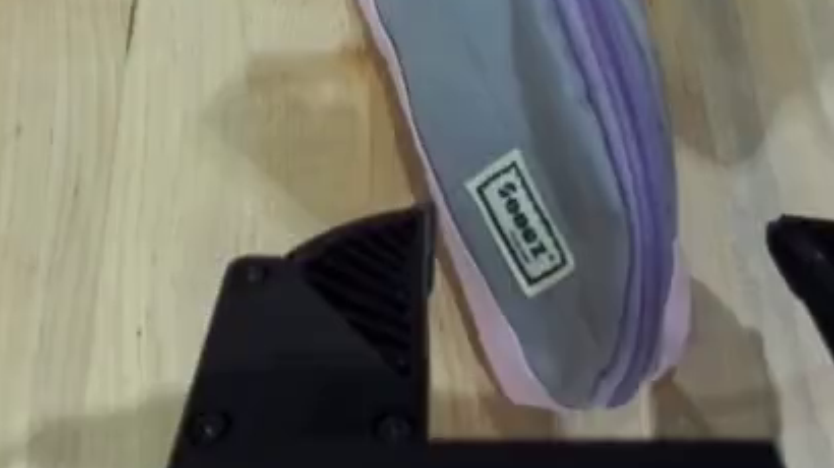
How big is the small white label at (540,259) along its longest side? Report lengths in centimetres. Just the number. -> 3.8
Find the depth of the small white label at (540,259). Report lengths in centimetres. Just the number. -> 20.4
